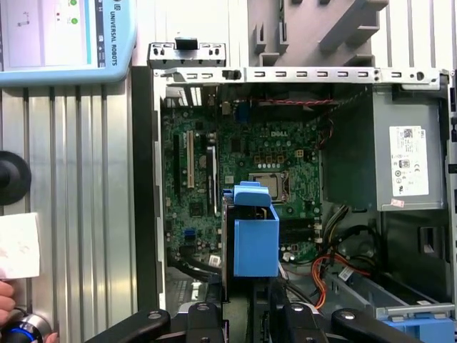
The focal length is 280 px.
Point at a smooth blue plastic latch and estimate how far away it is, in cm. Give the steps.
Pixel: (255, 234)
Edges: (234, 229), (278, 229)
Apparent size = 278 - 234 = 44 px
Actual size ≈ 1.9 cm
Distance = focal length · actual size / apparent size = 280 · 1.9 / 44 = 12.1 cm
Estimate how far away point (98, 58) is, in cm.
41.4
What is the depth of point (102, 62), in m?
0.413
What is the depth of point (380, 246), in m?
0.453
